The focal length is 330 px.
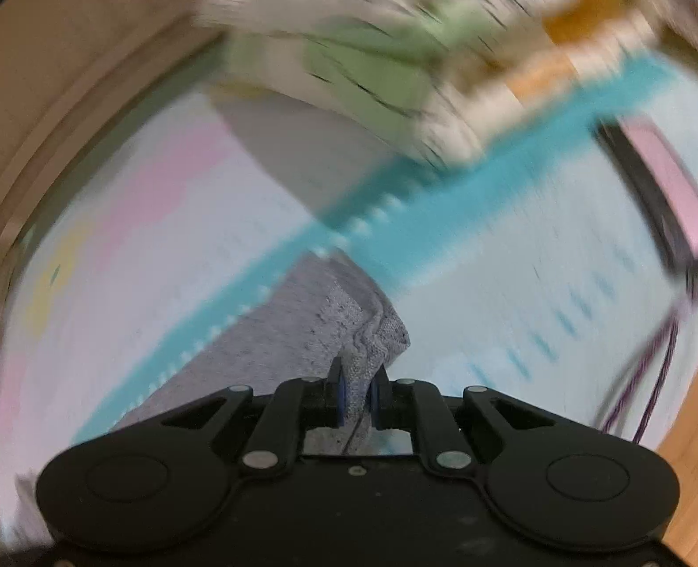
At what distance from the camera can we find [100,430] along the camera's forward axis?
23.0cm

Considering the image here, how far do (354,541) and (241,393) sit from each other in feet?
0.182

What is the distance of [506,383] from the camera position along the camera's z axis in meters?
0.154

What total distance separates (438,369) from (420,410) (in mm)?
100

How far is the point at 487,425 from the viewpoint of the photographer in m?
0.065

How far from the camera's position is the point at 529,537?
33 millimetres

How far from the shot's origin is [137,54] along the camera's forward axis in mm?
653

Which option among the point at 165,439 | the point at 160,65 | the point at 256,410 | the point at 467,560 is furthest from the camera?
the point at 160,65

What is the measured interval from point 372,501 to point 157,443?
0.046 meters

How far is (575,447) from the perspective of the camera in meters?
0.048

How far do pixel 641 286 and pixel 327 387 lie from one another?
7.75 inches

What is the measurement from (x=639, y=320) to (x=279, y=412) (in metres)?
0.200

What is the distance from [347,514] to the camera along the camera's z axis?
0.043m

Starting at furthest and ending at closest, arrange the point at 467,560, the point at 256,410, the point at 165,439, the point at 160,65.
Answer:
1. the point at 160,65
2. the point at 256,410
3. the point at 165,439
4. the point at 467,560

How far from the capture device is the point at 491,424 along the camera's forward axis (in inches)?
2.55

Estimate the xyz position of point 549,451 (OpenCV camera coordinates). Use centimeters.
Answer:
(3.8, 3.2, 4.9)

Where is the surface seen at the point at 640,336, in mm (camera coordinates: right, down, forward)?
(170, 31, 133)

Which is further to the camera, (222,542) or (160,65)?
(160,65)

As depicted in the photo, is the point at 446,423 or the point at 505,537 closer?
the point at 505,537

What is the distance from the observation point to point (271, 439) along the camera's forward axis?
6.2cm

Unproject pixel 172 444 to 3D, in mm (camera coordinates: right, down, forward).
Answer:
(-38, 34, 56)

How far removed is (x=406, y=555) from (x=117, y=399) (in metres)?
0.315
